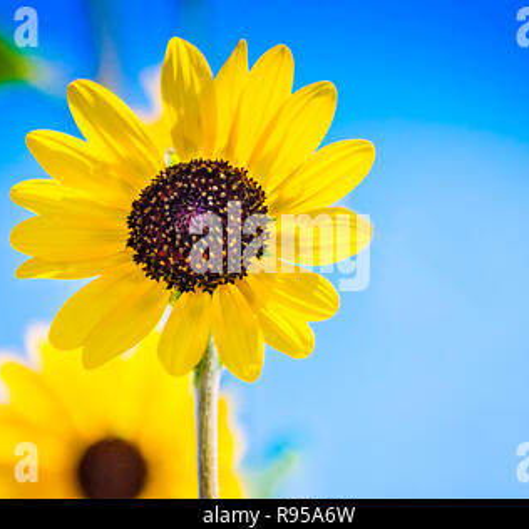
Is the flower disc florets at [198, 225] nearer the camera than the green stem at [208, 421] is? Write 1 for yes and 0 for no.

0

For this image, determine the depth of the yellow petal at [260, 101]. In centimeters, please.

21.3 cm

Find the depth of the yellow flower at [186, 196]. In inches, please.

8.7 in

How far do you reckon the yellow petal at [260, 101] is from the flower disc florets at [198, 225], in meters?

0.027 m

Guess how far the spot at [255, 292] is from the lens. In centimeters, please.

21.2 cm

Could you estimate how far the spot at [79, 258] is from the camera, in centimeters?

21.2 cm

